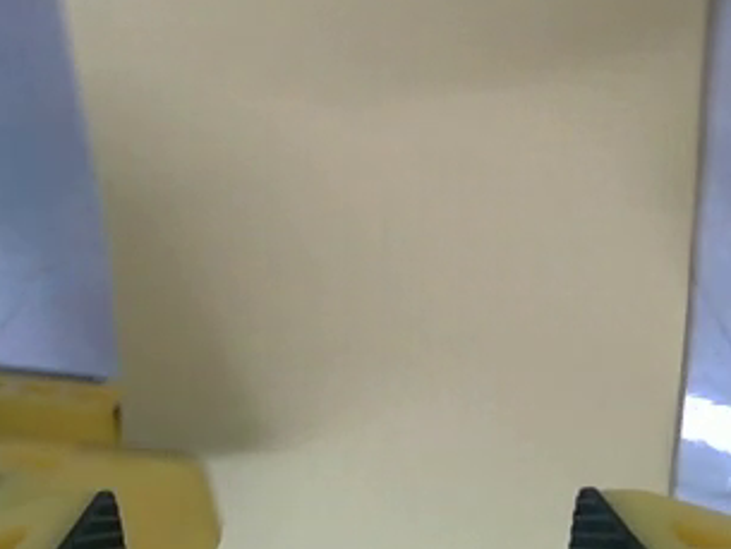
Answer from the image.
depth of the paper seen at (367,61)
(in meters)
Roughly 0.155 m

depth of the spot at (523,466)
(in meters)
Roughly 0.163 m

depth of the spot at (435,447)
(in meters)
Roughly 0.175 m

depth of the spot at (32,459)
(in meters)
Roughly 0.147 m

depth of the spot at (382,94)
(in meters)
Roughly 0.156 m

depth of the spot at (590,293)
(in meters)
Roughly 0.144 m

